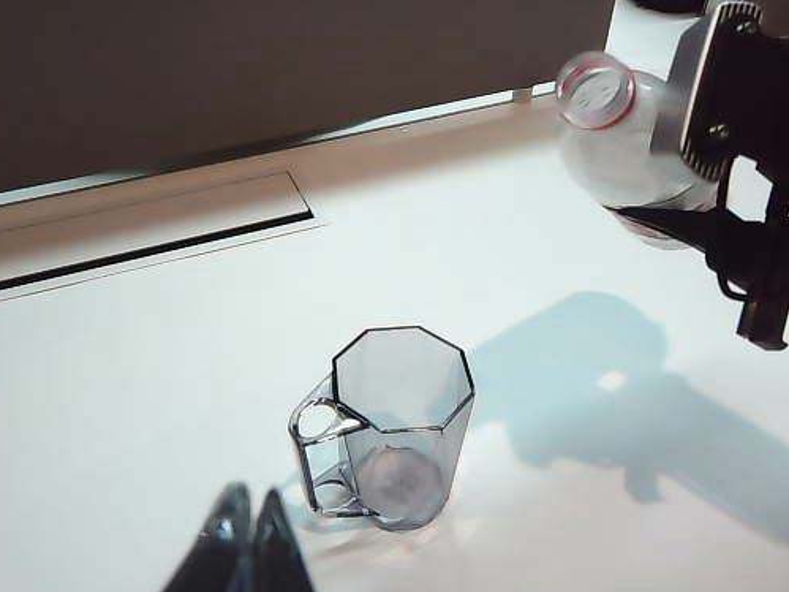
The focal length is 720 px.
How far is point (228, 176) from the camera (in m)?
0.769
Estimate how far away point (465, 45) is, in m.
0.788
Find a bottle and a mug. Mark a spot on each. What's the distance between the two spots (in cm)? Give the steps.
Bottle: at (607, 100), depth ≈ 31.5 cm
Mug: at (397, 393), depth ≈ 45.1 cm
Gap across the image ≈ 17.8 cm
Depth gap = 45.1 - 31.5 = 13.6 cm
Straight-line distance = √(gap across the image² + depth gap²) = √(17.8² + 13.6²) = 22.4 cm
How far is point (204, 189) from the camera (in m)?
0.751
